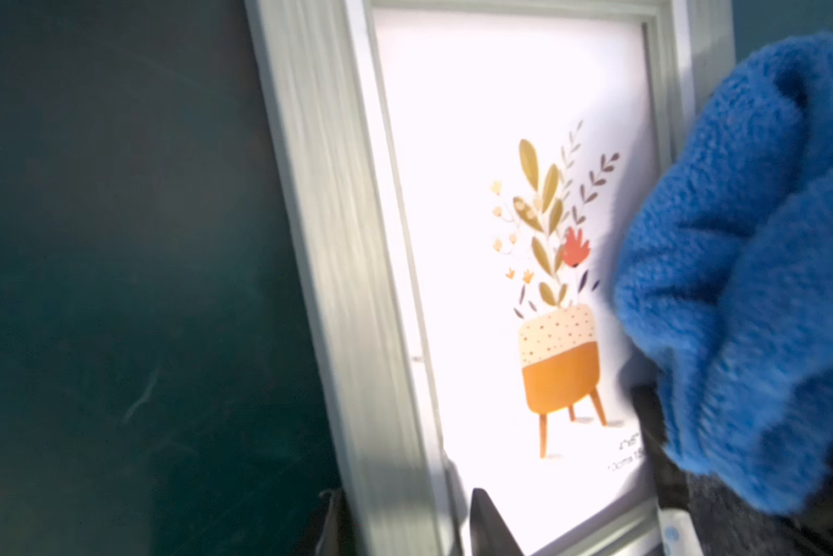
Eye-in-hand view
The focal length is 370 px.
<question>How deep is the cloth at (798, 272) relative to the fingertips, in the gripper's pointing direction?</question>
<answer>0.014 meters ahead.</answer>
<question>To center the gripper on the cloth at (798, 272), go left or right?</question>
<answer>I'd say right.</answer>
